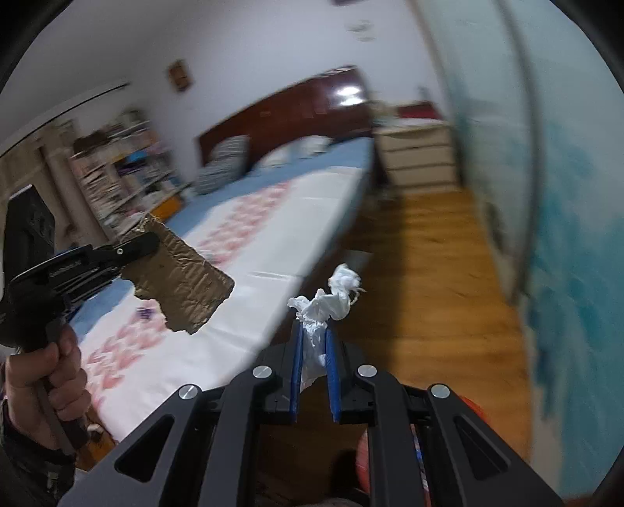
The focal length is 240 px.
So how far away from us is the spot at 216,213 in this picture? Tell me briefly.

Around 46.6 inches.

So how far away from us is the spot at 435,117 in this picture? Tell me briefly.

Around 50.5 inches.

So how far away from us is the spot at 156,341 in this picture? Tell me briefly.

Around 16.0 inches.

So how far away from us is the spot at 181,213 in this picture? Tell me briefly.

Around 70.2 inches.

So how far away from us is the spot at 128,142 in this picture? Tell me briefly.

Around 72.7 inches.

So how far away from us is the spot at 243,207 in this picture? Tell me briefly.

Around 41.4 inches.

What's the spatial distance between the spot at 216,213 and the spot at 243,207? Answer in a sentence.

They're about 9.2 inches apart.

